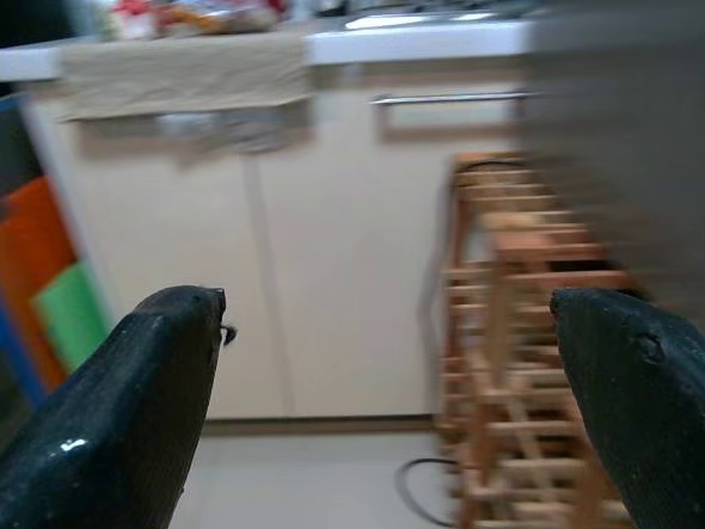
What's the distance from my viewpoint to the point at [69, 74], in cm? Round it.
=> 62 centimetres
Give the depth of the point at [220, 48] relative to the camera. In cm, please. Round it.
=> 60 centimetres
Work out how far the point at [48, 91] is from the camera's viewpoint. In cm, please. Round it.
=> 65 centimetres
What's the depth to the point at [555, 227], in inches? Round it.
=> 18 inches
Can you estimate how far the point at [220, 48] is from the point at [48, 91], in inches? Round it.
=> 10 inches
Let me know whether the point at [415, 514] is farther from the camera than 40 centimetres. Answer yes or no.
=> yes
